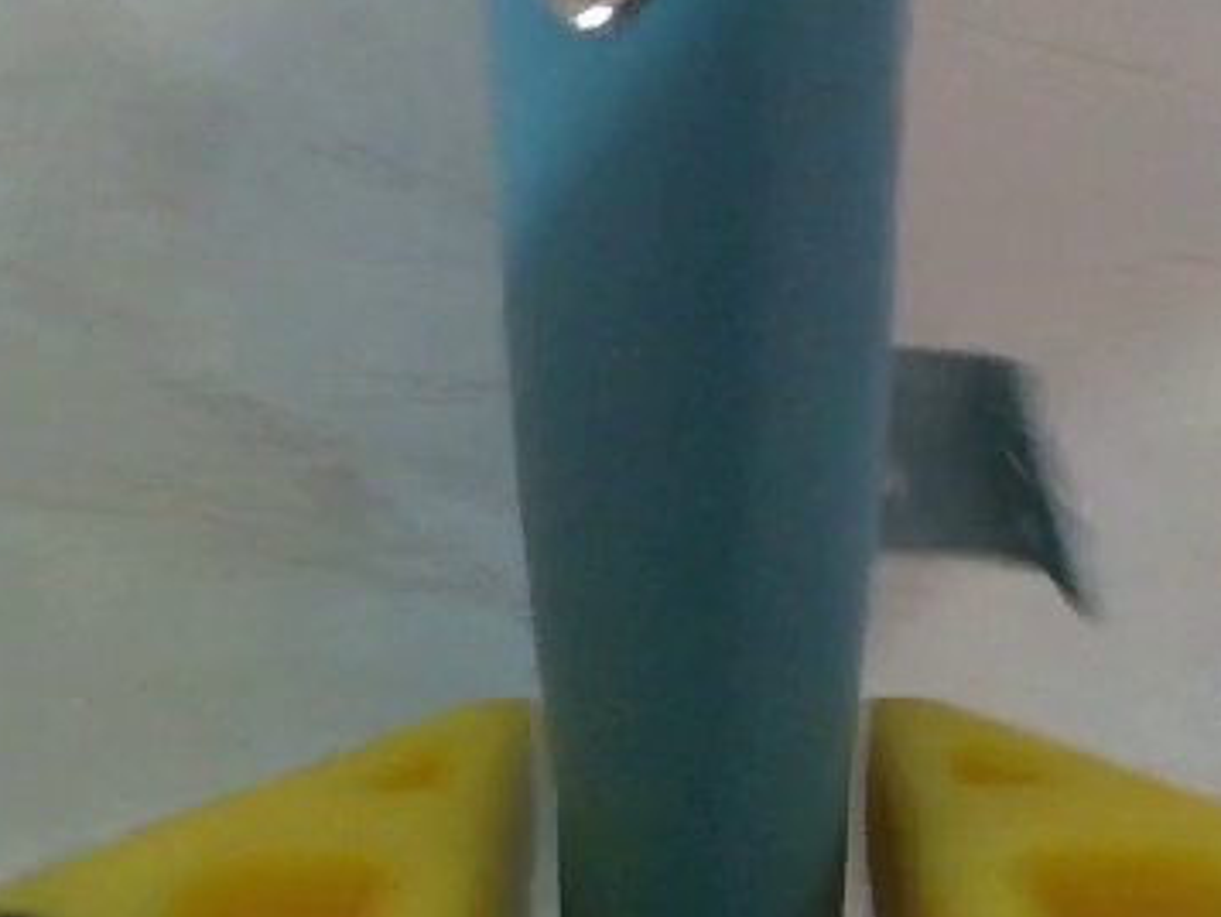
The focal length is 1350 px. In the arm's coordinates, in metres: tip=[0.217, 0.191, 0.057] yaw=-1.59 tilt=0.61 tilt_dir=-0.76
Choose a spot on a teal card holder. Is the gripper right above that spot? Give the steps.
Teal card holder: at (696, 295)
Spot straight below the gripper: (699, 771)
Offset right in the image ≈ -0.013 m
Offset up in the image ≈ 0.035 m
Image right, in the arm's axes = (cos(yaw), sin(yaw)) = (cos(-1.59), sin(-1.59)) = (-0.019, -1.000)
Image up, in the arm's axes = (-sin(yaw), cos(yaw)) = (1.000, -0.019)
Move = offset right × image right + offset up × image up = -0.013 × (-0.019, -1.000) + 0.035 × (1.000, -0.019) = (0.035, 0.012) m
Target = tip + move = (0.217, 0.191) + (0.035, 0.012) = (0.252, 0.203) m
Length of the move = √(0.035² + 0.012²) = 0.037 m
Lined up (within 0.02 m)? 0.037 ≥ 0.02, so no
